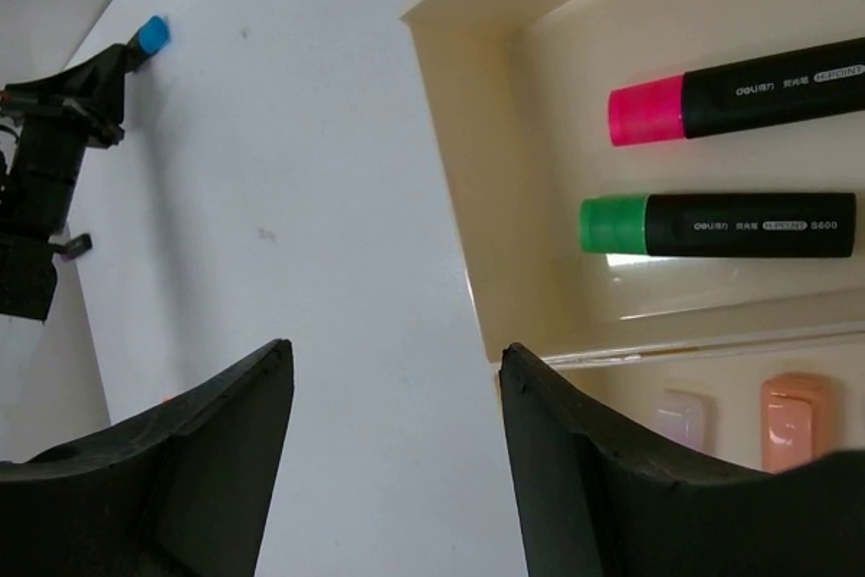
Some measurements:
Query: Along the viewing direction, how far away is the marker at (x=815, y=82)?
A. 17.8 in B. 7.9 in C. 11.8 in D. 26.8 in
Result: B. 7.9 in
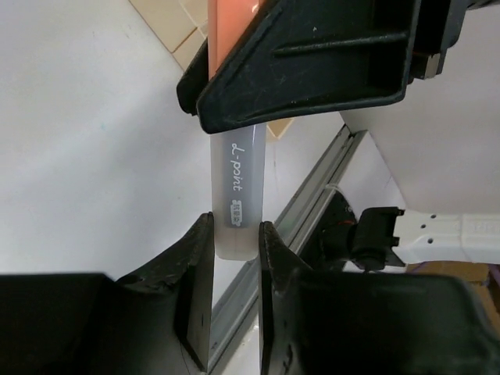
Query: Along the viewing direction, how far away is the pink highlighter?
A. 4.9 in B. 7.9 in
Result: A. 4.9 in
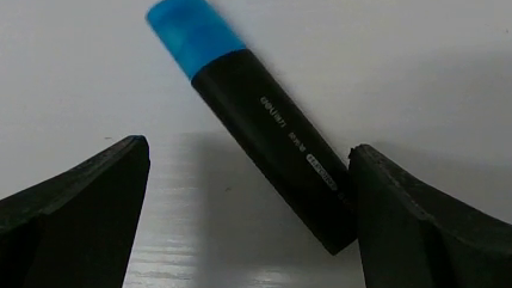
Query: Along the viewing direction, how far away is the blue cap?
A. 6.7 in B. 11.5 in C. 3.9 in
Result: A. 6.7 in
